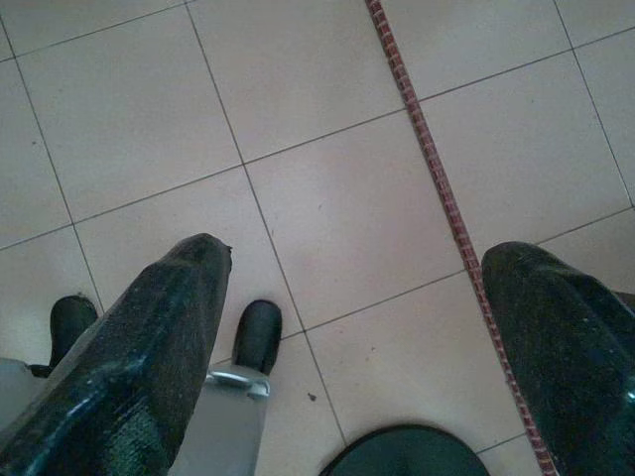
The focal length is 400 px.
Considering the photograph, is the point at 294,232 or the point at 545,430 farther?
the point at 294,232

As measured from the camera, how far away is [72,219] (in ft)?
2.138

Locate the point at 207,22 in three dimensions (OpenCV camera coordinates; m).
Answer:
(-0.181, -0.354, 0.670)

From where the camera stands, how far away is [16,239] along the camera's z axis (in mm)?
638

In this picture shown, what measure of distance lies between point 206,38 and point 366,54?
0.275 meters

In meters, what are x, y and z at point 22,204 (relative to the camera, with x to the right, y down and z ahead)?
(-0.475, -0.043, 0.642)

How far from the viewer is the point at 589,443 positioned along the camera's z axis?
6.4 cm

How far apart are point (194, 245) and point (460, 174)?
670 mm

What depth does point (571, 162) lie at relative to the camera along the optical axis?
0.713 meters

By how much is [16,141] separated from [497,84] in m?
0.822

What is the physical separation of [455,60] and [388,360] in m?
0.533

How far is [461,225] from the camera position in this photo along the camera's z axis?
26.75 inches

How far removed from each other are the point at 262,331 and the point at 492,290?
562mm

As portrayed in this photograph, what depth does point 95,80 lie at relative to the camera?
2.159 ft

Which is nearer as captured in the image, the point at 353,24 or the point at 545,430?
the point at 545,430

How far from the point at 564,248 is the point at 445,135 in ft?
0.967

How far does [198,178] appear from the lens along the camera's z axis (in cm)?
66.7

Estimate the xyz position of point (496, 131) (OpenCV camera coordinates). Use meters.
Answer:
(0.321, -0.176, 0.697)

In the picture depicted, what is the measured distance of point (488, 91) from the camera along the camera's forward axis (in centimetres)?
69.8

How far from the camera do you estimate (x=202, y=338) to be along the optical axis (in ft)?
0.266
